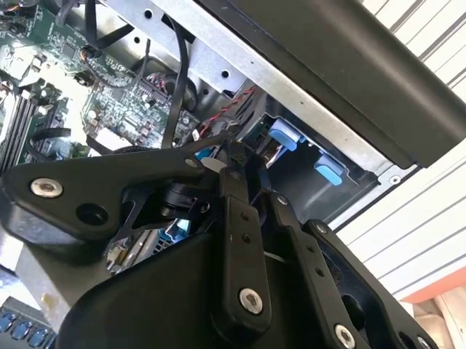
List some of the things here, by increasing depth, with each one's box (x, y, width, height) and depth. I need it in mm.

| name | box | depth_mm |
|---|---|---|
| blue plastic latch | [269, 119, 32, 32] | 146 |
| blue plastic latch | [314, 154, 30, 32] | 150 |
| black cable | [26, 128, 45, 34] | 191 |
| black cable | [84, 0, 50, 50] | 191 |
| black cable | [86, 135, 27, 21] | 200 |
| black cable | [162, 17, 27, 131] | 202 |
| black cable | [81, 39, 70, 50] | 262 |
| green circuit board | [0, 6, 199, 142] | 282 |
| black cable | [130, 55, 29, 18] | 286 |

